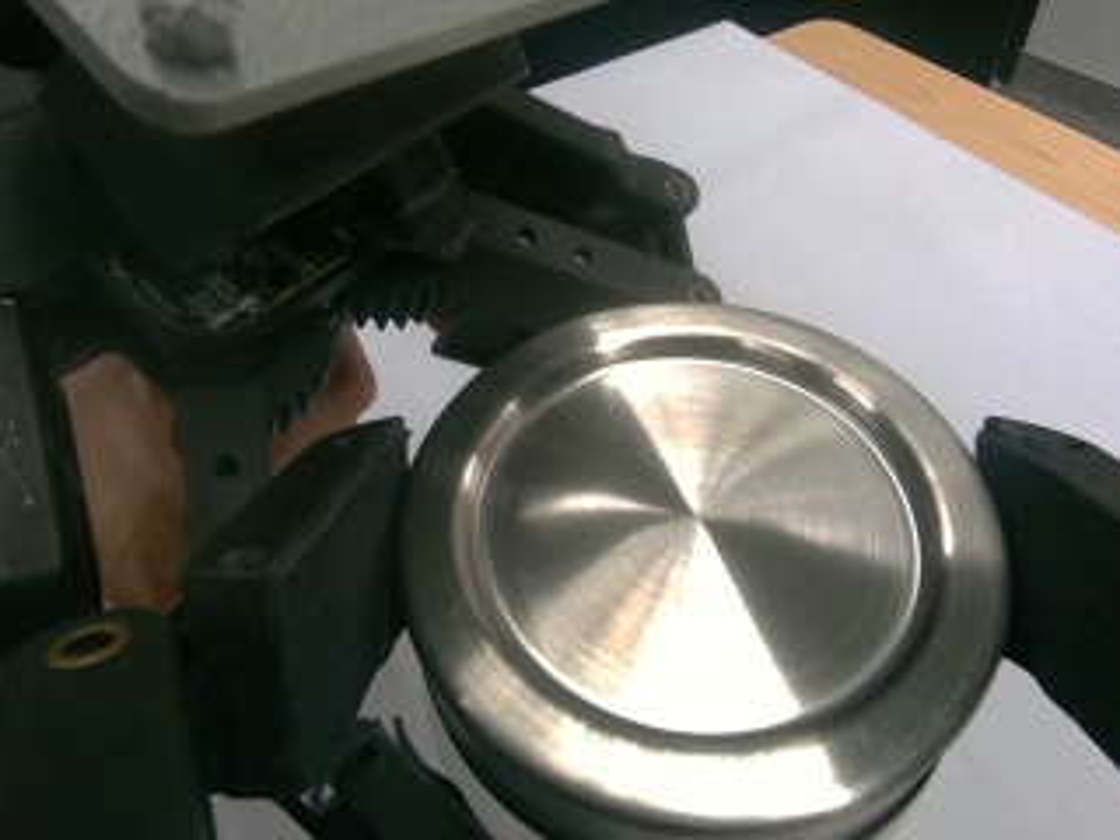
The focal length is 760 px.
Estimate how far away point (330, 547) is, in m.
0.071
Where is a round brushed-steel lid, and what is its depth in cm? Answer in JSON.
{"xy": [701, 551], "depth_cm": 8.4}
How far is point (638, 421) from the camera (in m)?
0.092
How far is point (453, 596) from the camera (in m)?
0.080
